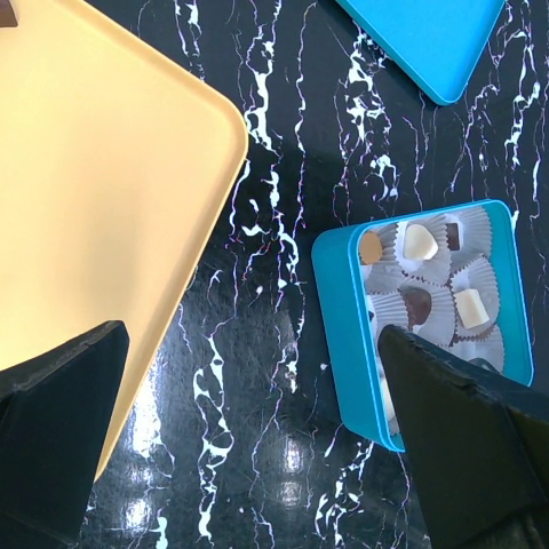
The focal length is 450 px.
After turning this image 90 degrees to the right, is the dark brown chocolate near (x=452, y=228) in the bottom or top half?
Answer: bottom
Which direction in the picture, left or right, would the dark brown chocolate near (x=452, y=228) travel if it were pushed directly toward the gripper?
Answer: left
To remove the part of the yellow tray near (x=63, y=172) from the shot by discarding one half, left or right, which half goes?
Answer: left
